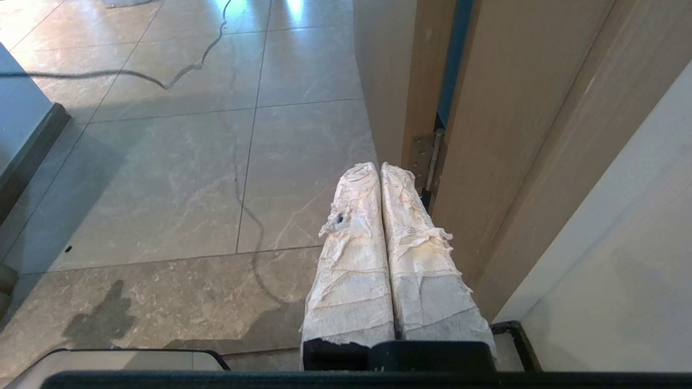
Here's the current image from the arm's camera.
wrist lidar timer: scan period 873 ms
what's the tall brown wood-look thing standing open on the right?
A door

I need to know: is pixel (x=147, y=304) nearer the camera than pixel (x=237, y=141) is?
yes

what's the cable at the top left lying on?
The cable is lying on the tiled floor.

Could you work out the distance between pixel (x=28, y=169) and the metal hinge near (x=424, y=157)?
1204 mm

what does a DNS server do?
It translates domain names into IP addresses.

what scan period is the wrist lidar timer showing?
The scan period is 873 ms.

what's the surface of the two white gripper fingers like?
Wrinkled, frayed wrapping

